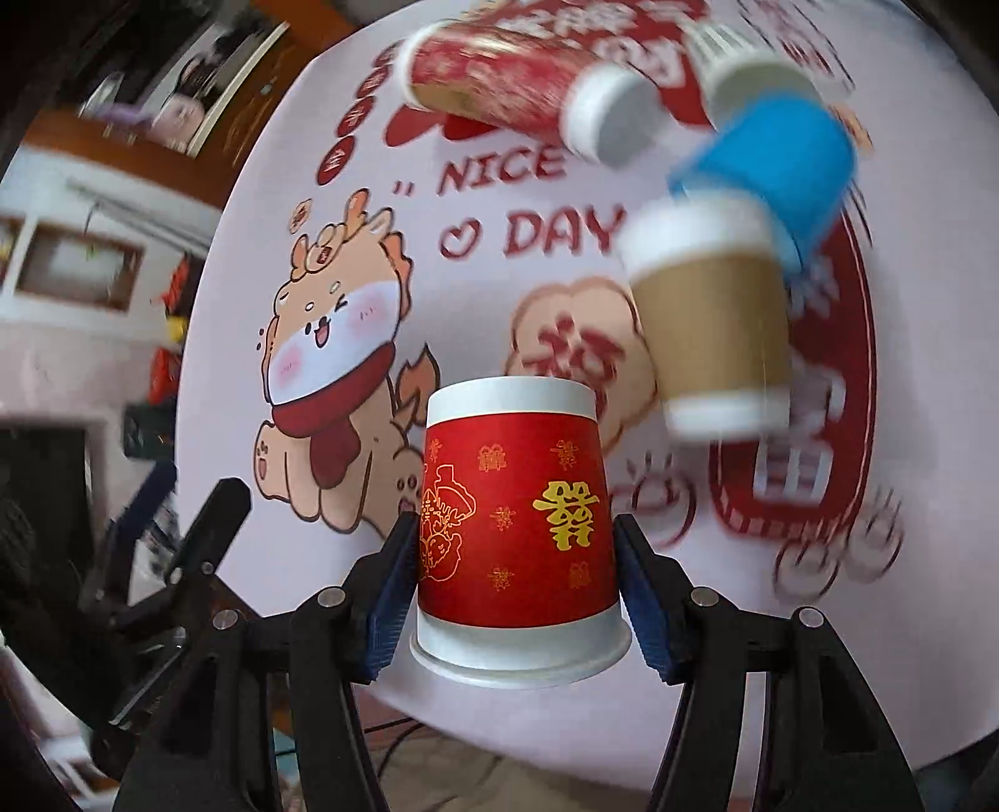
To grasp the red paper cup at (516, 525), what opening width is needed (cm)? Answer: 5
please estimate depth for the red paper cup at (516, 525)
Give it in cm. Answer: 9
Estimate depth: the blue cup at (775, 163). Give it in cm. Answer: 10
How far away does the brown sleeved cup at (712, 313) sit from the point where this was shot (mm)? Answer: 114
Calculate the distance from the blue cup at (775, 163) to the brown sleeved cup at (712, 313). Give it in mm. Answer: 81
